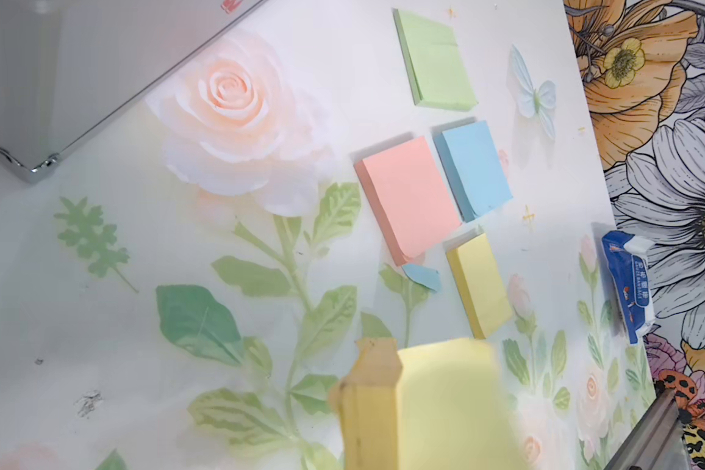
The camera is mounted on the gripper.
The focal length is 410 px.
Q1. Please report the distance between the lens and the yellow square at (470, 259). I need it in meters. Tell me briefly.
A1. The range from the camera to the yellow square at (470, 259) is 0.358 m.

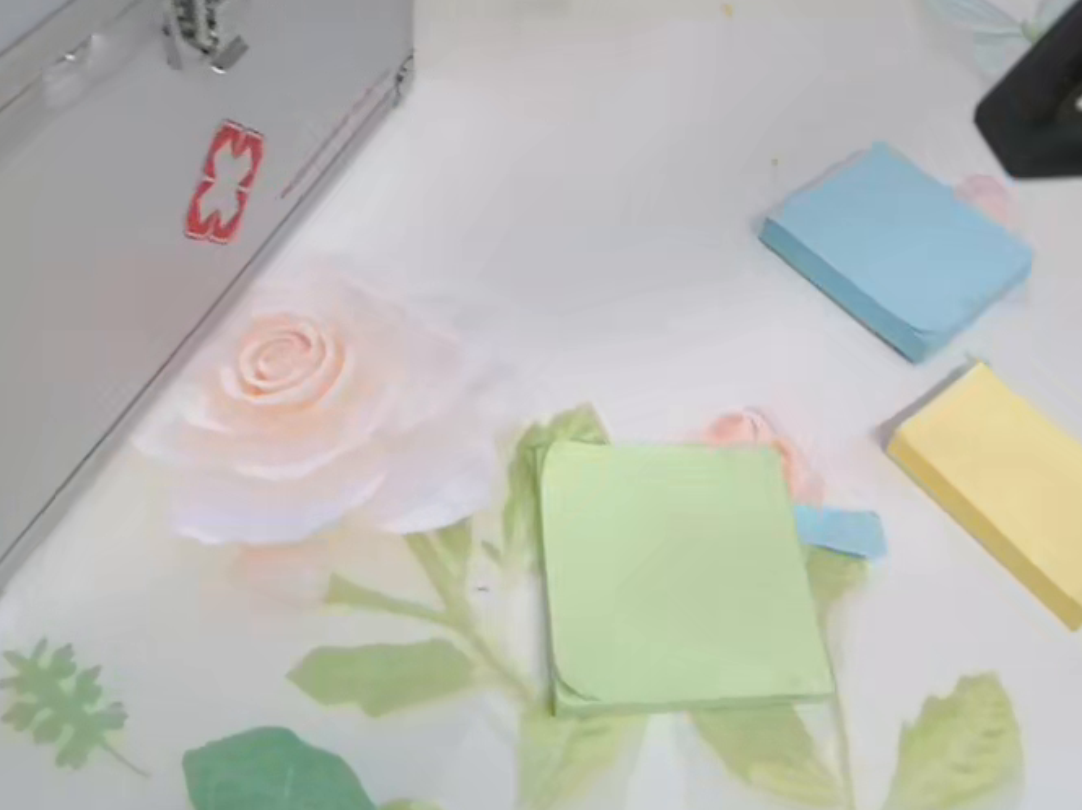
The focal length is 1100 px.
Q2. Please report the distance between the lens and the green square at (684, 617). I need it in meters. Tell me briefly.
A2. The range from the camera to the green square at (684, 617) is 0.312 m.

